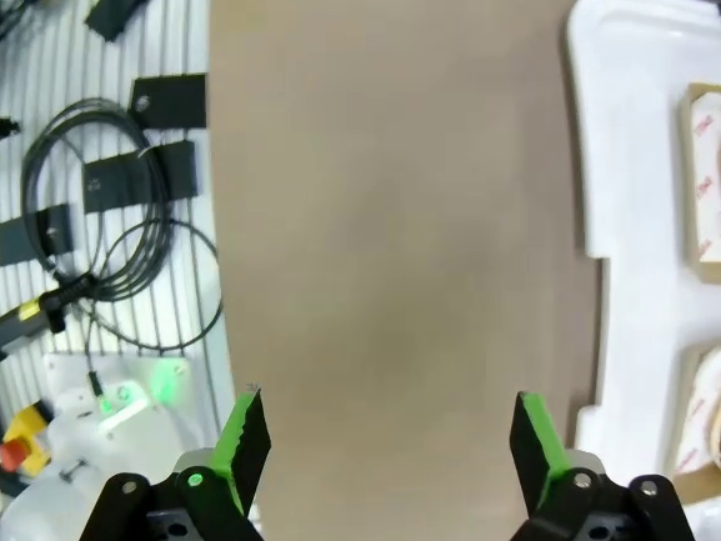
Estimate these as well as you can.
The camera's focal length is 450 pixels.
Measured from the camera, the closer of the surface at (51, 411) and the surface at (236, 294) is the surface at (236, 294).
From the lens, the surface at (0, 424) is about twenty-one inches away.
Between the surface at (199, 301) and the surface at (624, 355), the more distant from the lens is the surface at (199, 301).
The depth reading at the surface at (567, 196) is eleven inches.
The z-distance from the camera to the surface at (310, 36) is eleven inches.
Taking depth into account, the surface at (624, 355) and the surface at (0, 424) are thirty-three inches apart.
